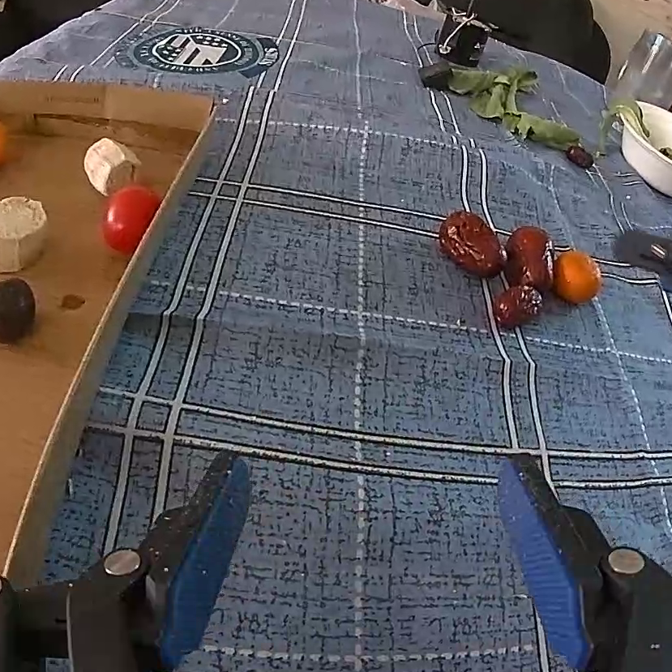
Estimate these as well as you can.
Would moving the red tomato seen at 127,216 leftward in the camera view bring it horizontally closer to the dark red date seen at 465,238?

No.

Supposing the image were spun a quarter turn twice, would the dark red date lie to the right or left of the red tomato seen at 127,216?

Left.

